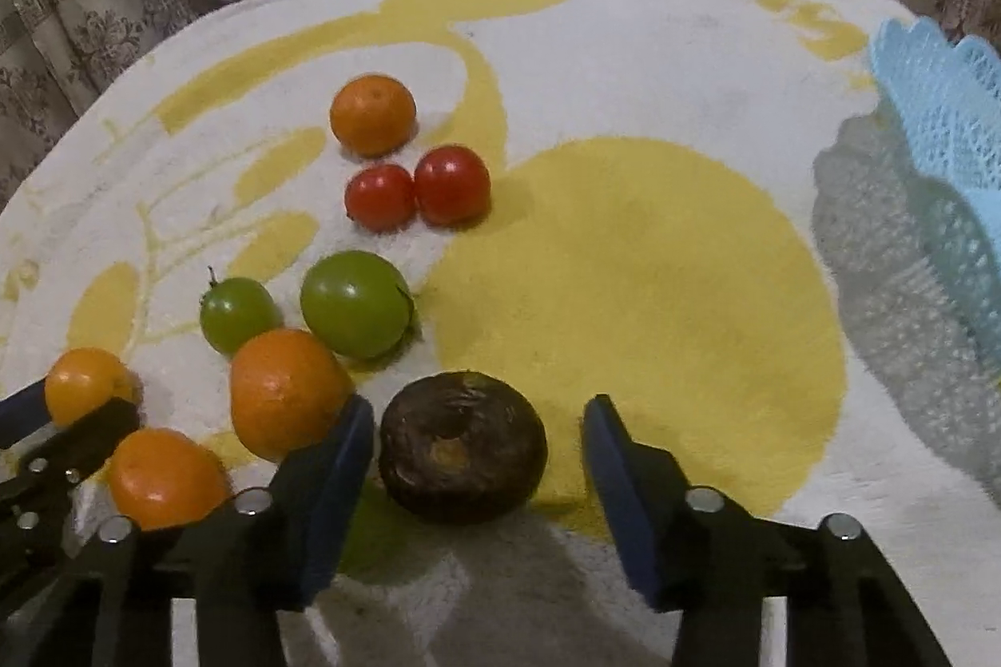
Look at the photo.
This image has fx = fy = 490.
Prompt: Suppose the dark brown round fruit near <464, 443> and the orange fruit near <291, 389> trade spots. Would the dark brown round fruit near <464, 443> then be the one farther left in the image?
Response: Yes

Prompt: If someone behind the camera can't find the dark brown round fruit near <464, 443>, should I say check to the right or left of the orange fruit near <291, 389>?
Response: Right

